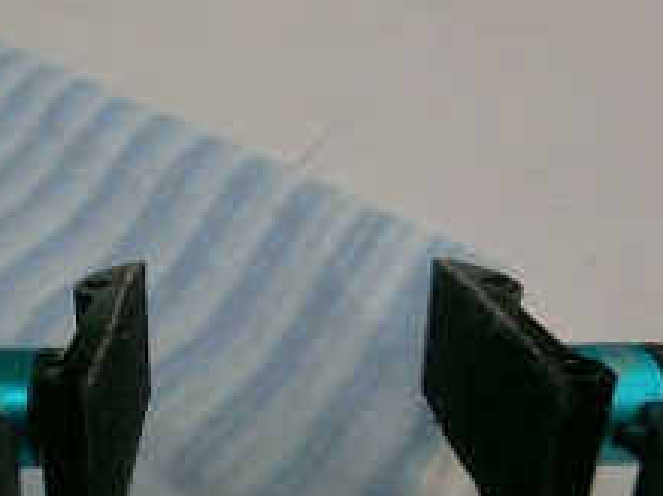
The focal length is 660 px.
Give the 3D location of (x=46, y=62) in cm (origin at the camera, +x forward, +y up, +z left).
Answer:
(24.7, 7.3, 11.1)

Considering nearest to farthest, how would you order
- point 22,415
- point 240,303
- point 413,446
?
point 22,415
point 413,446
point 240,303

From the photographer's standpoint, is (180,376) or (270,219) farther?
(270,219)

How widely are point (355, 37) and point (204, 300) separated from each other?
126 millimetres

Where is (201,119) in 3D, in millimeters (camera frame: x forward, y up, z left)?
(223, 44, 45)

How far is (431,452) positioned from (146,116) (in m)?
0.146

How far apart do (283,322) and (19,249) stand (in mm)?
84

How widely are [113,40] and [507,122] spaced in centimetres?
15.0

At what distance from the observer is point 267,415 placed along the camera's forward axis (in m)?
0.155

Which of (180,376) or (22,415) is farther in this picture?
(180,376)

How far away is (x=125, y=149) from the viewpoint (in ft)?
0.703

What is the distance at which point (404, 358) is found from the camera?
166 millimetres

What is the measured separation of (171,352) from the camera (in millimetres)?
165

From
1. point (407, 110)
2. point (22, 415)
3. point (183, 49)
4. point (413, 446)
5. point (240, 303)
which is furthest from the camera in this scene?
point (183, 49)

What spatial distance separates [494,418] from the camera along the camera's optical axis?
0.083 m

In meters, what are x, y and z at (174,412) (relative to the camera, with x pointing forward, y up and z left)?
(0.154, -0.040, 0.038)

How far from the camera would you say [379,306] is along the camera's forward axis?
0.175 meters

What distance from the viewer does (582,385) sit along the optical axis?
0.233 ft

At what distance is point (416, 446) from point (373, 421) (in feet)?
0.035

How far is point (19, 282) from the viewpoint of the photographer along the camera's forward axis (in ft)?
0.586

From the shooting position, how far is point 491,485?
83 millimetres

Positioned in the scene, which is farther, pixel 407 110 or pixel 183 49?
pixel 183 49
